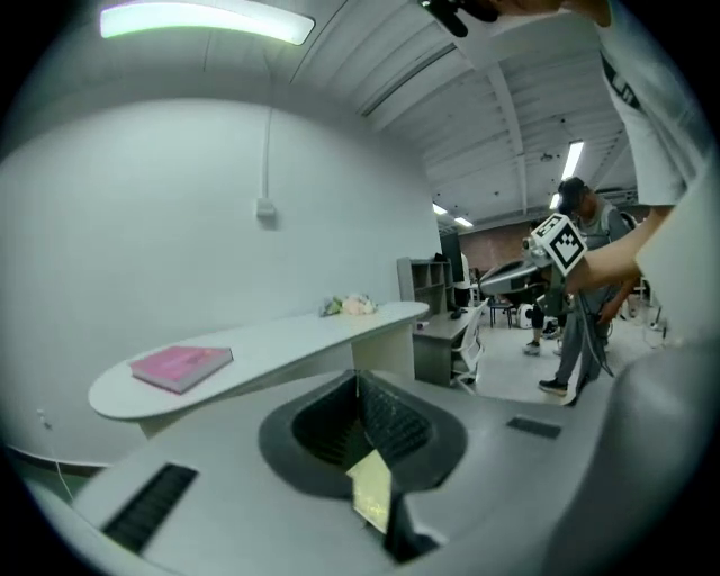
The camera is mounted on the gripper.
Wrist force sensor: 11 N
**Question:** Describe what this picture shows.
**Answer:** A wide fisheye view from a gripper shows an indoor room with a pink book and flowers on a white table against a wall, while people stand on the right, one arm near a device with a black-and-white marker cube.

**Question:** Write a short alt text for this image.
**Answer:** Fisheye gripper view of a white table with a pink book and flowers in a busy workroom.

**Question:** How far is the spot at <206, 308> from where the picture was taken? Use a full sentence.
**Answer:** The estimated depth of the spot at <206, 308> from the camera is 0.59 m.

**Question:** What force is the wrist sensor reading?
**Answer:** The wrist force sensor reads 11 N.

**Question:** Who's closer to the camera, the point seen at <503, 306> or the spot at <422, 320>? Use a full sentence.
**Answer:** Comparing the point seen at <503, 306> and the spot at <422, 320>, the smaller distance from the camera belongs to the spot at <422, 320>.

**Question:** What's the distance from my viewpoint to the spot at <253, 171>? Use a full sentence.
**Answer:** The distance from the camera to the spot at <253, 171> comes out to 0.71 m.

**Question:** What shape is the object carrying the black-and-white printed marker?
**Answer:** It is shaped like a cube.

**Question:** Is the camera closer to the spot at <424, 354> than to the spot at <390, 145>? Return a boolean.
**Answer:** true

